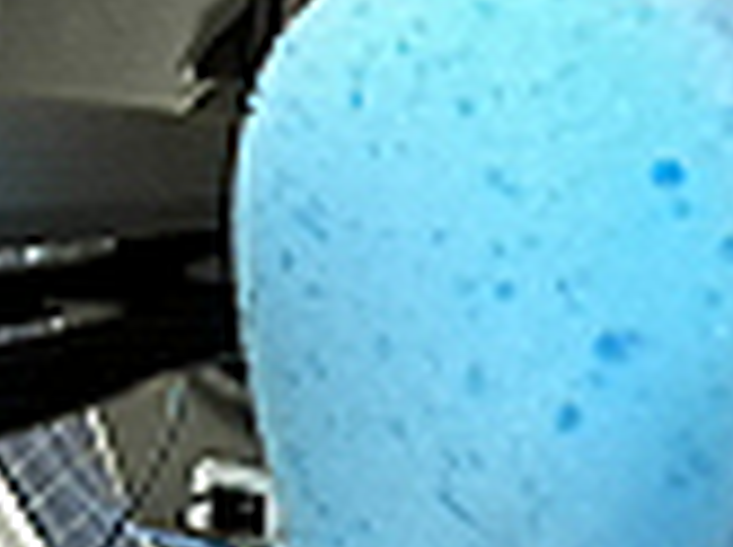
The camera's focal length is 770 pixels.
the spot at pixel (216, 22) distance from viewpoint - 18.0 in
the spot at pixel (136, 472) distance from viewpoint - 20.4 in
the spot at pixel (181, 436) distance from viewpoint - 19.6 in
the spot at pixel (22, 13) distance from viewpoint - 21.5 in
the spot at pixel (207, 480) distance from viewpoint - 19.1 in
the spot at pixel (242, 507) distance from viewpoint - 18.7 in
